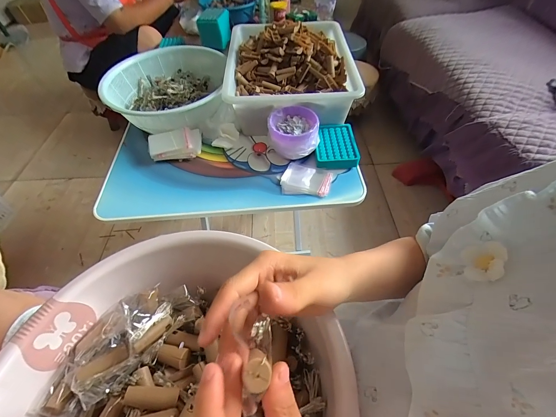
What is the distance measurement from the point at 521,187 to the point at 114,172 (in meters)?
0.735

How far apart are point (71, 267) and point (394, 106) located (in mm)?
1542

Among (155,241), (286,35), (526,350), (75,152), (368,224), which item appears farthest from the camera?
(75,152)

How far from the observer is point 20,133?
1.379 m

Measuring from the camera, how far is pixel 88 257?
1074mm

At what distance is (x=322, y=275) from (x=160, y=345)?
238 millimetres

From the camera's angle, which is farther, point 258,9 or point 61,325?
point 258,9

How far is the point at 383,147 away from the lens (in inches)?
52.33

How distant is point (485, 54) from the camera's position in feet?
3.255

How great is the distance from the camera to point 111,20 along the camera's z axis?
3.394ft

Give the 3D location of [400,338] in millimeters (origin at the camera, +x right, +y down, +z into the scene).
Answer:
(103, 110, 234)

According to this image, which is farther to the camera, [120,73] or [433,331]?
[120,73]

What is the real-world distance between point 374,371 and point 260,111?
1.817 ft

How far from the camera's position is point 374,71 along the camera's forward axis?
1.561 m

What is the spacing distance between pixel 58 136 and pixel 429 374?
1755 millimetres

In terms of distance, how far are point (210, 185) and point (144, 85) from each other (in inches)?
15.89

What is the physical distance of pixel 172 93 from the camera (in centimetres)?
74.5

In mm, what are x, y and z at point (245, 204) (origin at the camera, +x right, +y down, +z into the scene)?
(-69, -9, 588)

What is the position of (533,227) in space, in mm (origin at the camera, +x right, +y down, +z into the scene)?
(193, 14, 209)

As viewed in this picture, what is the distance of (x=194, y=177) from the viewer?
632mm

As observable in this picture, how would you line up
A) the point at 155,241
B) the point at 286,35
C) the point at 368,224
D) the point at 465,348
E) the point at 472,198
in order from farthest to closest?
the point at 368,224 > the point at 286,35 > the point at 155,241 > the point at 472,198 > the point at 465,348

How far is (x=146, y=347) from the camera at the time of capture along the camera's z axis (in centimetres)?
31.8
